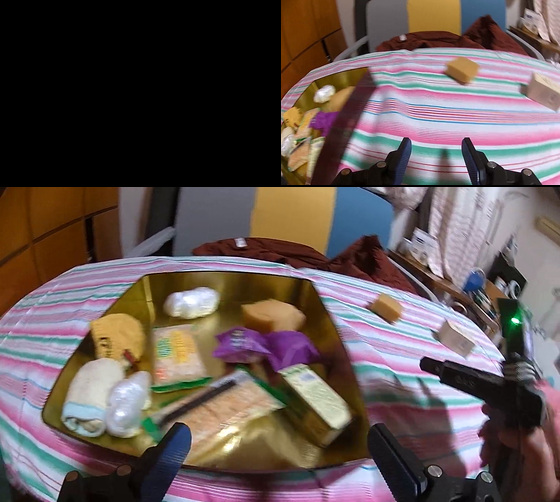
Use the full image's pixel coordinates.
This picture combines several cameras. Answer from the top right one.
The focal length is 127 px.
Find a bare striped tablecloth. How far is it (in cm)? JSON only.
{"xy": [459, 107], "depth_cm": 21.7}
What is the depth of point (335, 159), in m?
0.130
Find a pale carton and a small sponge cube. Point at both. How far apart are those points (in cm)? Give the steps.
Pale carton: at (544, 92), depth ≈ 20.1 cm
Small sponge cube: at (462, 70), depth ≈ 25.0 cm
Gap in the image plane ≈ 18.8 cm
Depth gap = 25.0 - 20.1 = 4.9 cm
Distance = sqrt(gap in the image plane^2 + depth gap^2) = sqrt(18.8^2 + 4.9^2) = 19.4 cm
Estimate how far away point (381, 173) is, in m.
0.065
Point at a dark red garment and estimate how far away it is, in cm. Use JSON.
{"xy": [449, 39], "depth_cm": 78.2}
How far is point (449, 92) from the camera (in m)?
0.245
